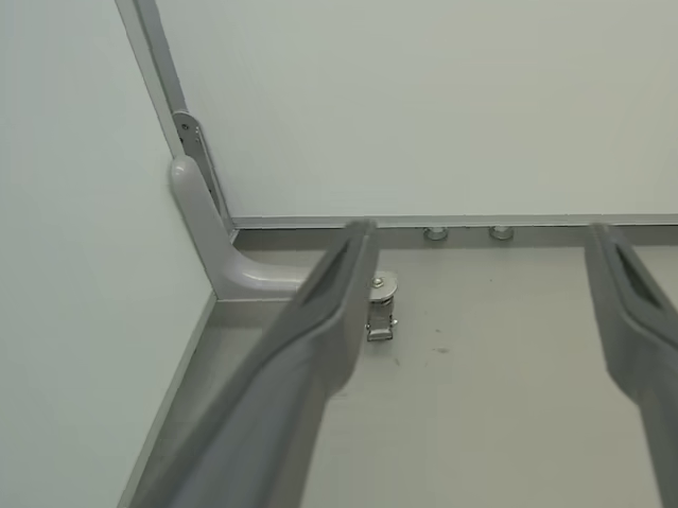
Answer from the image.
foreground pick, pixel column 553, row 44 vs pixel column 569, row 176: pixel column 553, row 44
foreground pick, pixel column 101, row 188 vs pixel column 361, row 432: pixel column 101, row 188
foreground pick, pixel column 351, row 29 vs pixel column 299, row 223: pixel column 351, row 29
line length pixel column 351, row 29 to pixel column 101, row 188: 28.7 cm
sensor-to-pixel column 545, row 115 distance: 57.8 cm
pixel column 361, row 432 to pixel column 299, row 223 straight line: 29.5 cm
